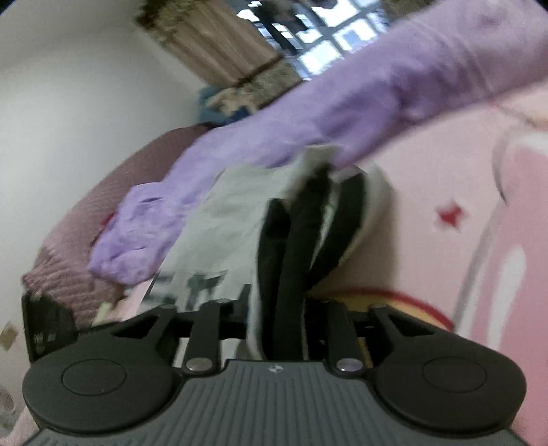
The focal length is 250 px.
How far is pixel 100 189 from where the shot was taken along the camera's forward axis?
1.34 m

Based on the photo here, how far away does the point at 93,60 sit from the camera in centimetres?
164.2

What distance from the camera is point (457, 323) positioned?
116 mm

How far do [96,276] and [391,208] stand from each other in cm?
105.0

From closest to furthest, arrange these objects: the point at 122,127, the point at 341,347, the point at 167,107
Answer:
the point at 341,347, the point at 122,127, the point at 167,107

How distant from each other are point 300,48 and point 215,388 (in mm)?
3734

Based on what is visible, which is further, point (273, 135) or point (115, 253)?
point (115, 253)

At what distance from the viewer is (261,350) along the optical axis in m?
0.09

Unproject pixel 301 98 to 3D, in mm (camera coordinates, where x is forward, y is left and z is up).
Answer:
(537, -64, 305)

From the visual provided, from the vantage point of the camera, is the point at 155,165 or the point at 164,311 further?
the point at 155,165

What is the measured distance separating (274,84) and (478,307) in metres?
2.31

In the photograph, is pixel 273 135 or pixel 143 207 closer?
pixel 273 135

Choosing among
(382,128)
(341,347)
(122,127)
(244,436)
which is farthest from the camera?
(122,127)

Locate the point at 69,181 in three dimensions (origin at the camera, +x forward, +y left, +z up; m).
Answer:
(1.418, 1.524, 0.355)

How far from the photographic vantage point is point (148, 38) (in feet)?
6.76

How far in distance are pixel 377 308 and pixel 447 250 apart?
0.364ft

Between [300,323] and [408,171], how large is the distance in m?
0.22

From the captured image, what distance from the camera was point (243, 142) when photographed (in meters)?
0.69

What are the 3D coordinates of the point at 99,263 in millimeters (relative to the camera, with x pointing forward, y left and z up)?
(826, 688, -136)

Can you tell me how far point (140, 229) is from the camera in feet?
2.85

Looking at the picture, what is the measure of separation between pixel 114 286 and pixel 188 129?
1.63 meters

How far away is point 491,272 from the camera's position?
116 millimetres

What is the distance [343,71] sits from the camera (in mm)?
441
